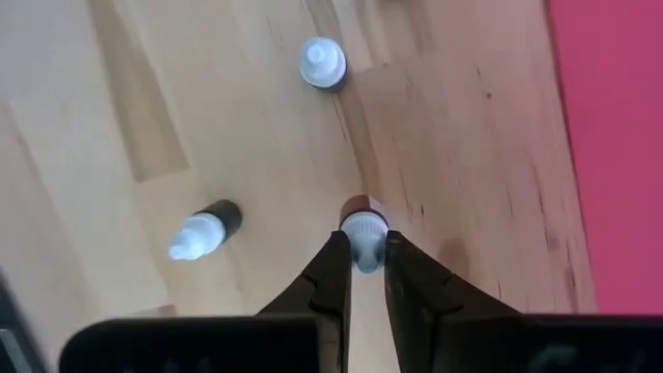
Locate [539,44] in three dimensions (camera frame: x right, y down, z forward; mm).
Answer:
(91, -65, 150)

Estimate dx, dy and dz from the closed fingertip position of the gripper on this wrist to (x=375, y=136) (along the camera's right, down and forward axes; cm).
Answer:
(0.9, -4.4, 5.4)

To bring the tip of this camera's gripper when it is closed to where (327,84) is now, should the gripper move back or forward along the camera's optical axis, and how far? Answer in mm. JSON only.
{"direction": "forward", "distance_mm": 19}

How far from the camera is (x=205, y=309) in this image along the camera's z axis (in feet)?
0.616

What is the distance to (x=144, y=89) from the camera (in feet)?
0.550

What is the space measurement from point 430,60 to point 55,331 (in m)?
0.259

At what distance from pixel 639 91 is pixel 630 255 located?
0.078 m

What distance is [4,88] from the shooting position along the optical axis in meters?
0.173

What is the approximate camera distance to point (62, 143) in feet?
0.579

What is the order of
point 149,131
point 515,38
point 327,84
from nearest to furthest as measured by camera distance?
1. point 327,84
2. point 515,38
3. point 149,131

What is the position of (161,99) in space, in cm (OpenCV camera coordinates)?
(-8.8, -4.4, 16.8)

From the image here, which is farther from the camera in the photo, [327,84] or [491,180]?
[491,180]

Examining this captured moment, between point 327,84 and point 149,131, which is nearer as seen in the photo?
point 327,84

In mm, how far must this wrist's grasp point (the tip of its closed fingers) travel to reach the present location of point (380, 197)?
62

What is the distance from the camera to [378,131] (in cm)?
16.3

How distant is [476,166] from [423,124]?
33 millimetres

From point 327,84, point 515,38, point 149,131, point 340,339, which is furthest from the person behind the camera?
point 149,131

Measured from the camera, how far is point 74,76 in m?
0.169

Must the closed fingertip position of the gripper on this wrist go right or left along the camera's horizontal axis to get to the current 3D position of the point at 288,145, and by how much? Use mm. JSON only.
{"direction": "left", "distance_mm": 34}

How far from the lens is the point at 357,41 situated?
0.511 ft

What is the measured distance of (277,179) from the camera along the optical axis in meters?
0.171

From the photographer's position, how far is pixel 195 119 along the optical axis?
169mm

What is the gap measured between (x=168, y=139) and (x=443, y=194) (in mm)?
142

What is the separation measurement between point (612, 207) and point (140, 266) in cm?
24.7

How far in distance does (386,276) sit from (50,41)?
0.199m

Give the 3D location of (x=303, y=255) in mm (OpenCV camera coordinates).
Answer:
(-17, 35, 178)

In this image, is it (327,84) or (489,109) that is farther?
(489,109)
